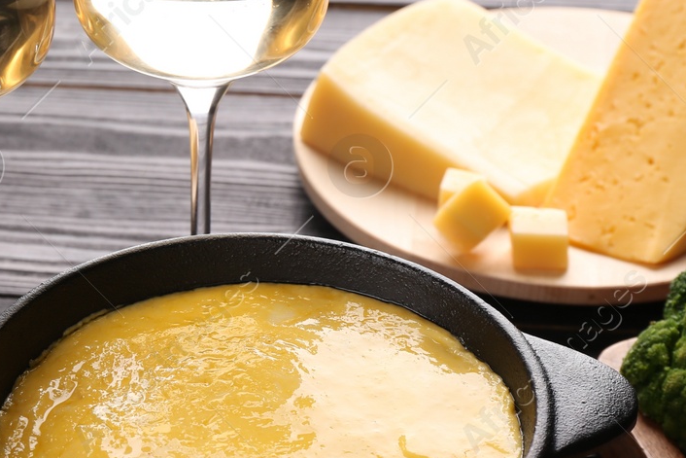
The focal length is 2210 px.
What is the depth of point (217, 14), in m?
0.732
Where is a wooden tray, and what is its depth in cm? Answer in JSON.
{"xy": [585, 269], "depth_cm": 86.5}
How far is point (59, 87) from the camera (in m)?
1.009
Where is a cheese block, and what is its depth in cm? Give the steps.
Position in the image: (451, 98)
Edges: (314, 88), (585, 107)
Size in pixels = sqrt((585 - 314)**2 + (107 - 88)**2) = 272 px
Physical size ~ 11.5 cm
Depth = focal length * physical size / size in pixels = 2210 * 11.5 / 272 = 93.4 cm
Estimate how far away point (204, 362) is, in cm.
69.4
